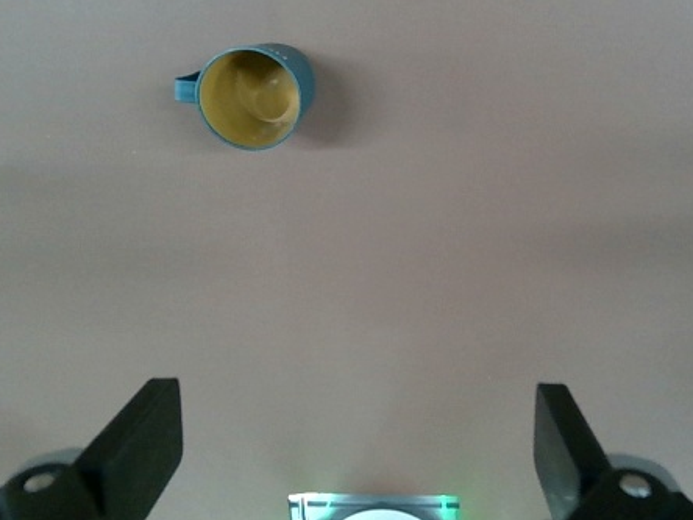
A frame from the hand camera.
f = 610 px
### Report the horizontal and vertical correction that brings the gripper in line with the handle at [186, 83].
Left 160 mm and up 96 mm.

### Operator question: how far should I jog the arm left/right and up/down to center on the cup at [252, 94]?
Left 126 mm and up 88 mm.

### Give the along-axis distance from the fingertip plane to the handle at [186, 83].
334 mm.

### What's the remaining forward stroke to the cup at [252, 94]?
412 mm.

